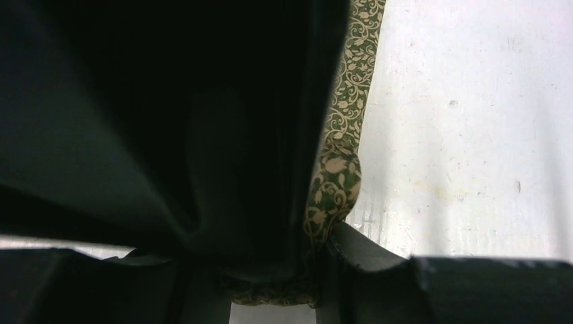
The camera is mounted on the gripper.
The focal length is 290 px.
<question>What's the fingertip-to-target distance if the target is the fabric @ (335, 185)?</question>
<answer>59 millimeters</answer>
